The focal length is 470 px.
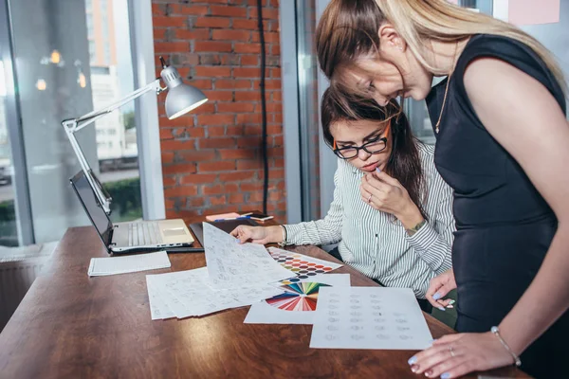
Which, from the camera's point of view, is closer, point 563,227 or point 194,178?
point 563,227

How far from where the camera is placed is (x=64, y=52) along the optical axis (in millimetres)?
2523

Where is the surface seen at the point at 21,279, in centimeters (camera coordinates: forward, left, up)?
(228, 127, -44)

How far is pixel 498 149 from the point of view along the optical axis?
682 millimetres

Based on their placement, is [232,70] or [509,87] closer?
[509,87]

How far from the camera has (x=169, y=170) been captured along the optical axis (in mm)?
2643

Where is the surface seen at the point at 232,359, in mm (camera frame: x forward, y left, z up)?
(716, 78, -257)

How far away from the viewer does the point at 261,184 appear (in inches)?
112

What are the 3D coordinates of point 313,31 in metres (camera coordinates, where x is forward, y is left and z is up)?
(2.59, -0.16, 0.86)

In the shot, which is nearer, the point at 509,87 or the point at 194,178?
the point at 509,87

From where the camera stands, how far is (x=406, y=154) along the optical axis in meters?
1.29

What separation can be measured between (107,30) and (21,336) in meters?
2.18

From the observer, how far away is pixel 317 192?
107 inches

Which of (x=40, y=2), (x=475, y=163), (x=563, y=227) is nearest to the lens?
(x=563, y=227)

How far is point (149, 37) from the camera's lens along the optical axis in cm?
251

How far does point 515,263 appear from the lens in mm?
730

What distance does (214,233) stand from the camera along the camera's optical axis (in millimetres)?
1237

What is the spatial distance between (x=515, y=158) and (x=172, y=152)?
2.22m

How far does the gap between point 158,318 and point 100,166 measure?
2002mm

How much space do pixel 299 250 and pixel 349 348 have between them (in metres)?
0.62

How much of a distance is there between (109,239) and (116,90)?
4.47 ft

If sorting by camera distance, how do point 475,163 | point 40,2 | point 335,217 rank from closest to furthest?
point 475,163
point 335,217
point 40,2

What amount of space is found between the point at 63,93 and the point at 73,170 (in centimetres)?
41
